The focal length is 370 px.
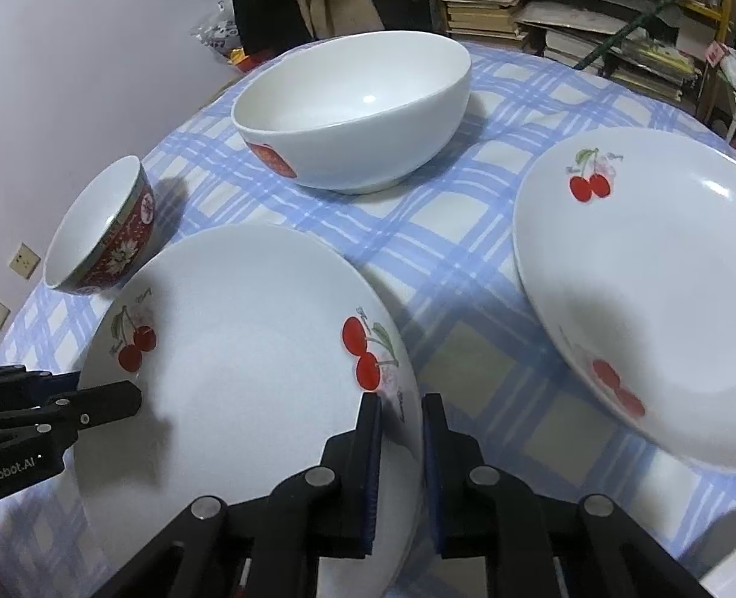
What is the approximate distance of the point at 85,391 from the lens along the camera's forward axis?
0.134 m

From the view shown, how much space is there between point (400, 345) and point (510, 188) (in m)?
0.106

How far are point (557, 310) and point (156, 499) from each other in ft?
0.668

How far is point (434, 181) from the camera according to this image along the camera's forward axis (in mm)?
190

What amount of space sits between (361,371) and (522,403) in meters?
0.062

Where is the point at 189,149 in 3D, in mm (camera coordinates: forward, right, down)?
(293, -166, -137)

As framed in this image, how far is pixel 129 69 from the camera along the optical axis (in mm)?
739

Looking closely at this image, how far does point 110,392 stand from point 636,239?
271 millimetres

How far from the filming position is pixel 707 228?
0.137 meters

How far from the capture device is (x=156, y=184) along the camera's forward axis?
0.924 ft

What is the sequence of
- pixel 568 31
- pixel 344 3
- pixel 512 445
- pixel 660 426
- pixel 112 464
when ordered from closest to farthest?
pixel 660 426, pixel 512 445, pixel 112 464, pixel 568 31, pixel 344 3

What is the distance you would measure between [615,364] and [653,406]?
24 mm

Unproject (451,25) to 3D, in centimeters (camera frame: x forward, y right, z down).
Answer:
(73.5, 19.4, -69.8)

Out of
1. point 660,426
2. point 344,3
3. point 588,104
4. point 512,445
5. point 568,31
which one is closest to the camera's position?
point 660,426

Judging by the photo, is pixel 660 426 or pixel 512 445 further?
pixel 512 445

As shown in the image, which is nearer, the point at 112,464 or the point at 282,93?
the point at 112,464

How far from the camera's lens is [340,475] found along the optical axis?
0.080m

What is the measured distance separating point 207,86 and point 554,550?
4.169 ft

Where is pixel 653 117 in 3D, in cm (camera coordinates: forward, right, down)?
(18.3, 20.1, -13.4)

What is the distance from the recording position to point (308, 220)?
0.202 meters

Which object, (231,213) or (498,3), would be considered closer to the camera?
(231,213)

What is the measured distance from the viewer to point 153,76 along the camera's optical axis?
31.77 inches

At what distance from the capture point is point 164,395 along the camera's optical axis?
0.166 meters
